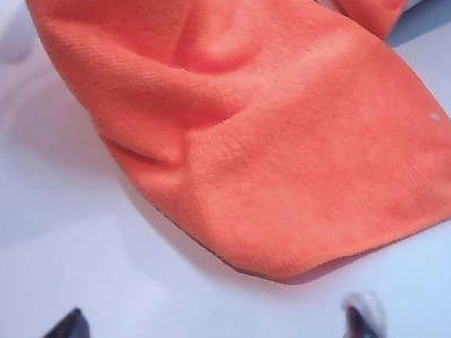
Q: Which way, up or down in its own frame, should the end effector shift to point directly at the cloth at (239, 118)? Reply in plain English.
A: The gripper should go down.
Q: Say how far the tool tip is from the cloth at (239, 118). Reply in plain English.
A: 15.6 cm, roughly.
